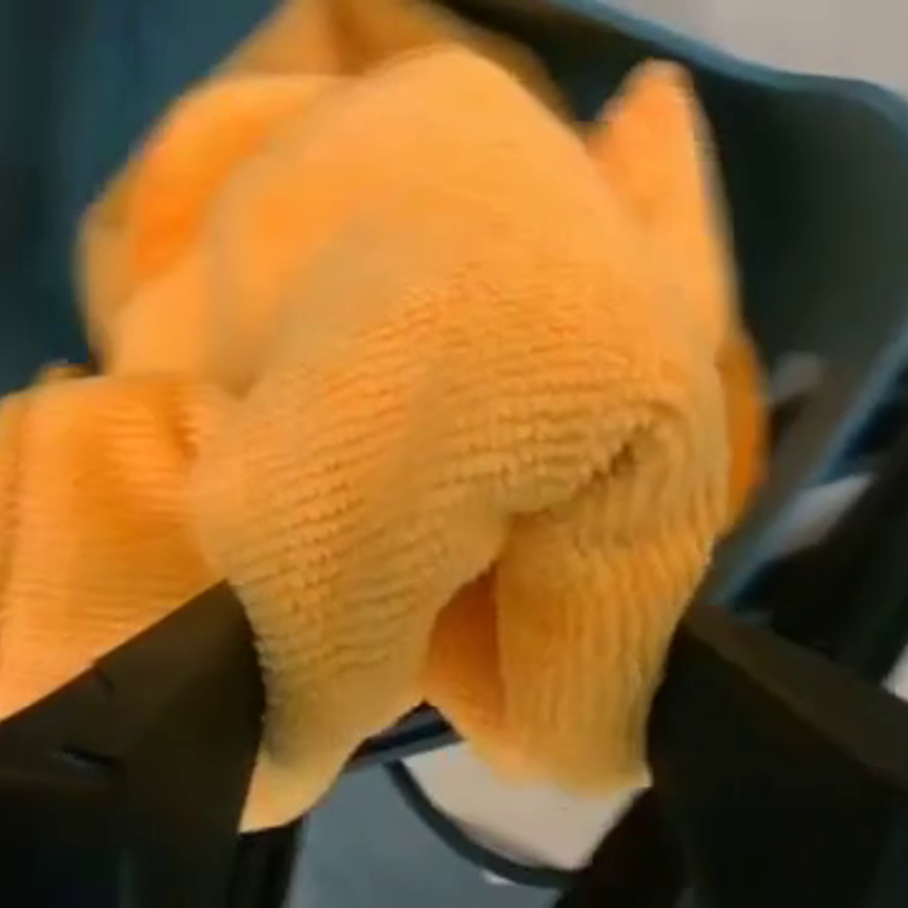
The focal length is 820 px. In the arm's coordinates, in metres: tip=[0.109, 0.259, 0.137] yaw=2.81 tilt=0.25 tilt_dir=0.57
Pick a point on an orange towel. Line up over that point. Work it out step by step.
Orange towel: pixel (422, 546)
Going straight down, the gripper lands at: (454, 596)
Error right in the image ≈ -0.002 m
Error up in the image ≈ 0.022 m
Image right, in the arm's axes = (cos(yaw), sin(yaw)) = (cos(2.81), sin(2.81)) = (-0.946, 0.326)
Image up, in the arm's axes = (-sin(yaw), cos(yaw)) = (-0.326, -0.946)
Move = error right · image right + error up · image up = -0.002 · (-0.946, 0.326) + 0.022 · (-0.326, -0.946) = (-0.005, -0.021) m
Target = tip + move = (0.109, 0.259) + (-0.005, -0.021) = (0.104, 0.238) m
Length of the move = √((-0.005)² + (-0.021)²) = 0.022 m
Lined up before the move (within 0.02 m)? 0.022 ≥ 0.02, so no
